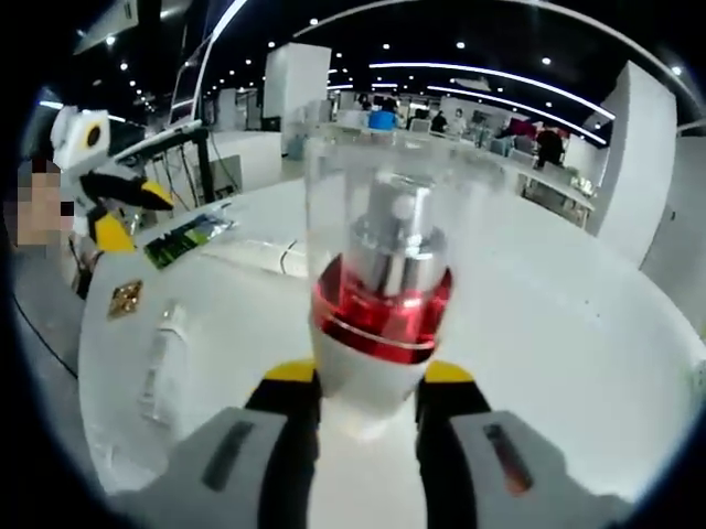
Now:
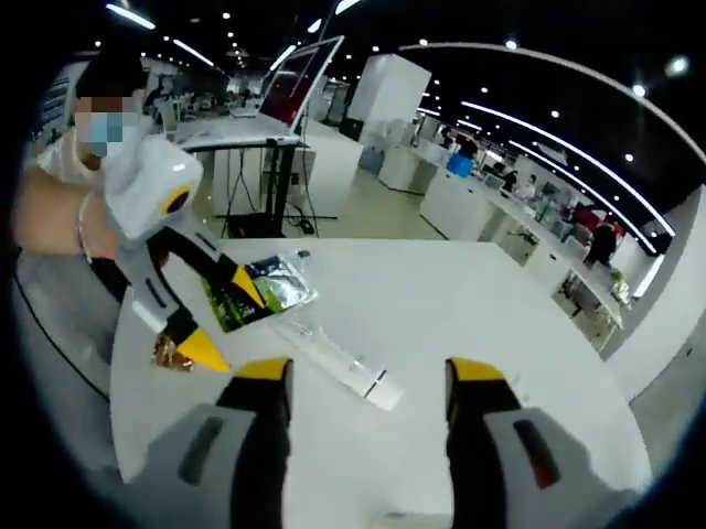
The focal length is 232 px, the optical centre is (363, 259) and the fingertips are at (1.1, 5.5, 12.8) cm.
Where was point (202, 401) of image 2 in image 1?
[143, 328]
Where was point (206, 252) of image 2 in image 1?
[123, 177]
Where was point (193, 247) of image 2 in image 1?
[114, 179]
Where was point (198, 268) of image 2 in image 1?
[121, 198]
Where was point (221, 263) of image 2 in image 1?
[134, 181]
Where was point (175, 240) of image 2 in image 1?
[102, 180]
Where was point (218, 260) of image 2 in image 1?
[132, 179]
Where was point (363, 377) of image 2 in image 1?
[273, 252]
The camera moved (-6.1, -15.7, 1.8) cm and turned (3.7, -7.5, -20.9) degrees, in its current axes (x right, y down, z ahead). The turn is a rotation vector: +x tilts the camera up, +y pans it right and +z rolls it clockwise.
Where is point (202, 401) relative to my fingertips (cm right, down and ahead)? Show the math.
Same point in image 1: (143, 328)
Lens distortion: too large to triangulate
Estimated depth: about 16.9 cm
Right of the camera: about -17.5 cm
Down from the camera: about 15.4 cm
From the fingertips = (right, down, depth) - fingertips = (-17.5, 15.4, 16.9) - (1.1, 5.5, 12.8) = (-18.6, 9.9, 4.1) cm
Would the fingertips close on that exact spot? no
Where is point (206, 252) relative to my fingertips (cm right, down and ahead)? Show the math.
Same point in image 1: (123, 177)
Lens distortion: too large to triangulate
Estimated depth: about 17.7 cm
Right of the camera: about -14.3 cm
Down from the camera: about -0.6 cm
From the fingertips = (right, down, depth) - fingertips = (-14.3, -0.6, 17.7) - (1.1, 5.5, 12.8) = (-15.4, -6.1, 4.9) cm
Would the fingertips close on that exact spot? no
